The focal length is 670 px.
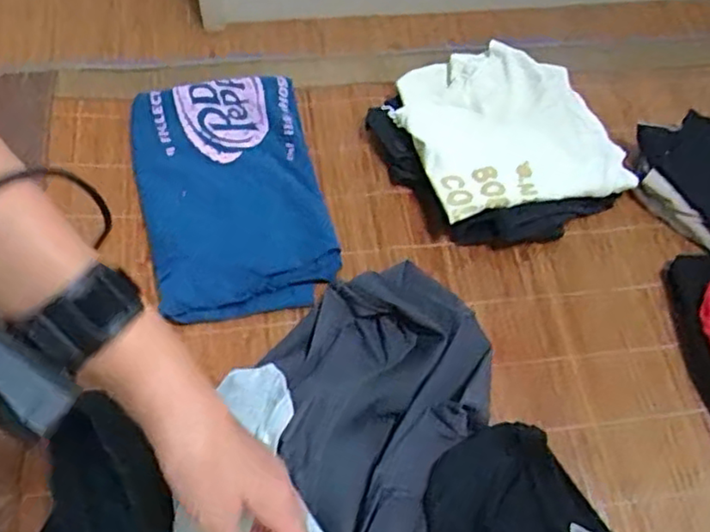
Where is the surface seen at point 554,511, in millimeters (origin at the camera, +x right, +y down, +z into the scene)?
(171, 211, 573)

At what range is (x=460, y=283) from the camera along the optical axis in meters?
0.70

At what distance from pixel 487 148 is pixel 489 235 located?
9.3 centimetres

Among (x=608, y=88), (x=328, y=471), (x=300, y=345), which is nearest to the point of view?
(x=328, y=471)

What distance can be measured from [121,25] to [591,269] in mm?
1315

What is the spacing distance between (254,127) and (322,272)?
20.1 cm

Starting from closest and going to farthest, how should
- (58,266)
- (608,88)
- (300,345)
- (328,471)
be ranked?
(58,266)
(328,471)
(300,345)
(608,88)

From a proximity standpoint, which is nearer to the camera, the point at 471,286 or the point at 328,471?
the point at 328,471

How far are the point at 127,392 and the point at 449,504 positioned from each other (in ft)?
1.09

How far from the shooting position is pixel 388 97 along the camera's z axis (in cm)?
78.6

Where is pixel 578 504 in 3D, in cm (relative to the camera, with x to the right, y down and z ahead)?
(19.4, 20.7, 58.2)

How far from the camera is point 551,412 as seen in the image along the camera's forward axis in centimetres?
64.7

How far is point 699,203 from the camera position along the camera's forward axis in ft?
2.50

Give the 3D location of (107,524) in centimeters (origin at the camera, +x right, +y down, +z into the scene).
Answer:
(-19.7, 20.6, 52.9)

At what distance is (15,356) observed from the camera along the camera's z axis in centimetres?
31.9

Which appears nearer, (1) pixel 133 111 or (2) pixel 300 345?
(2) pixel 300 345

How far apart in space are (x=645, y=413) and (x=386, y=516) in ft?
0.93

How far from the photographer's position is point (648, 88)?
2.915 feet

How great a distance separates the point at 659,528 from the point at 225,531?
17.02 inches

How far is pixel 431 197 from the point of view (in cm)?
72.7

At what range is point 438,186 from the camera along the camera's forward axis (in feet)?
2.29

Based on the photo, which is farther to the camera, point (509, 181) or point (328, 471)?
point (509, 181)

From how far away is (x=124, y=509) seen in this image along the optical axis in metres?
0.53
